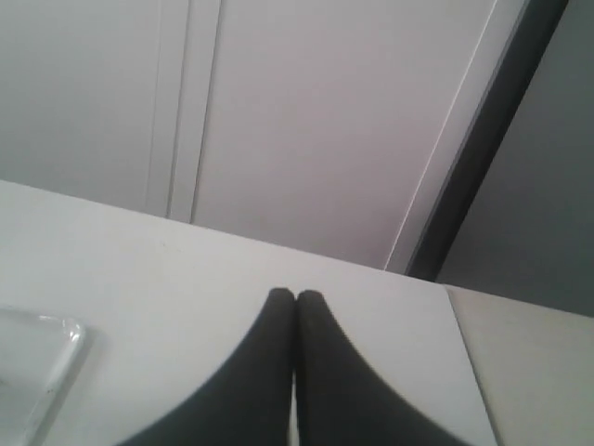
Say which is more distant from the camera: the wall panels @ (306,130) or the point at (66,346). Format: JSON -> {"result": "wall panels @ (306,130)"}
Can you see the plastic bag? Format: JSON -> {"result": false}
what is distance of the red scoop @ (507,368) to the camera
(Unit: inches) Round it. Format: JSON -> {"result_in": null}
